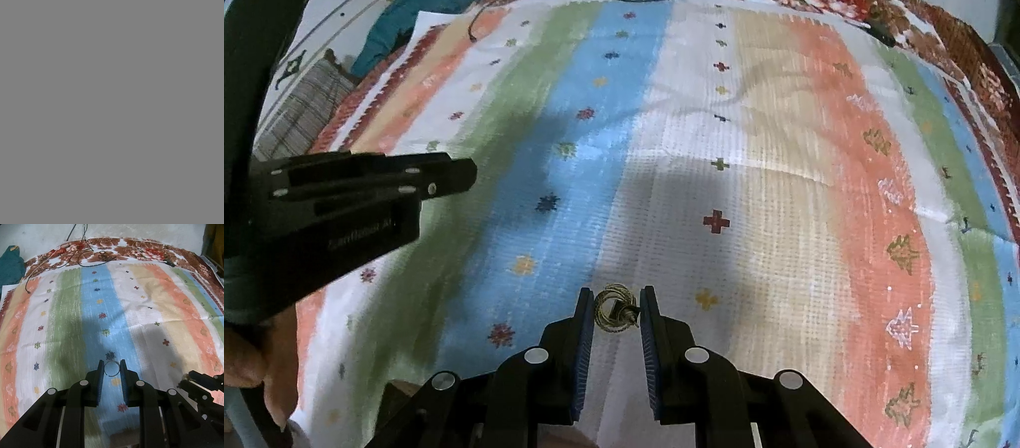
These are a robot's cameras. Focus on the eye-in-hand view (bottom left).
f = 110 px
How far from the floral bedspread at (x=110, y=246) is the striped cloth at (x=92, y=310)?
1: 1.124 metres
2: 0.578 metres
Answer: 2: 0.578 metres
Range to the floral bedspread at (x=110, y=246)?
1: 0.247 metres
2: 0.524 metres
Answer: 2: 0.524 metres
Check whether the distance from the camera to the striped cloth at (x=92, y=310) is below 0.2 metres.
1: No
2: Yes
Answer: 1: No
